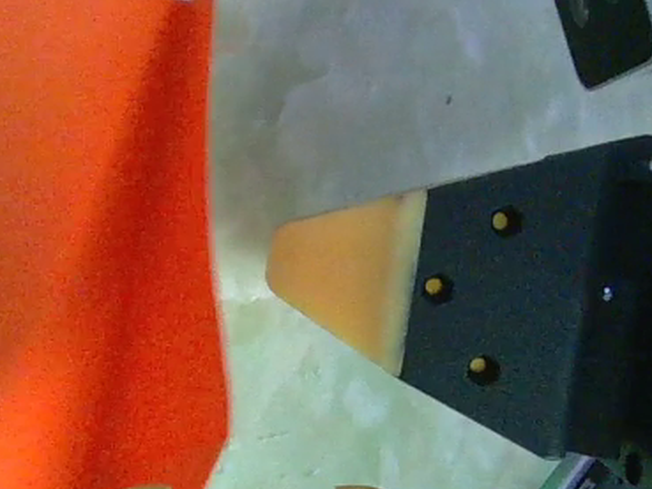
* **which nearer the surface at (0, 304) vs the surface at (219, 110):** The surface at (0, 304)
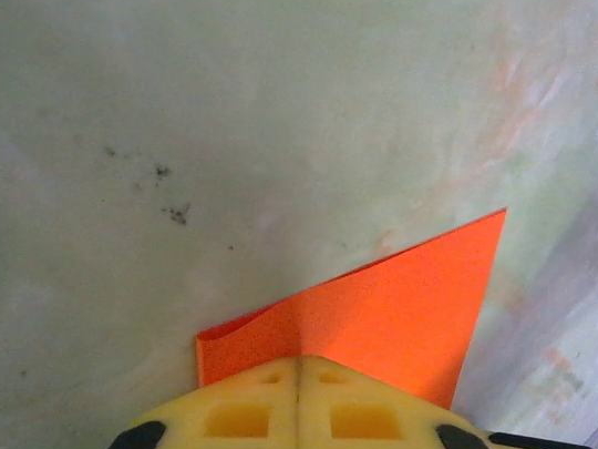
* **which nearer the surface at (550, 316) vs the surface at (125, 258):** The surface at (125, 258)
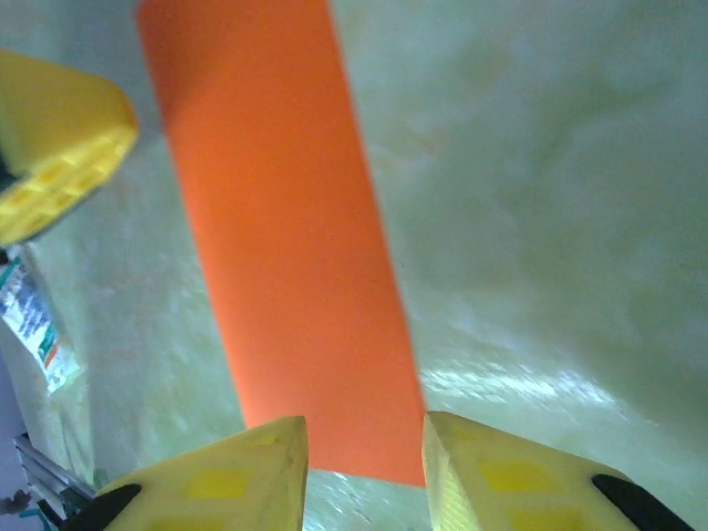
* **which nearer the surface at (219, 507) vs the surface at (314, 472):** The surface at (219, 507)
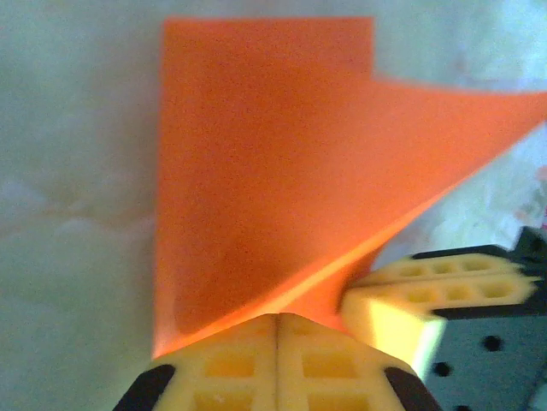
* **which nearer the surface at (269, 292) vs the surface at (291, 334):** The surface at (291, 334)
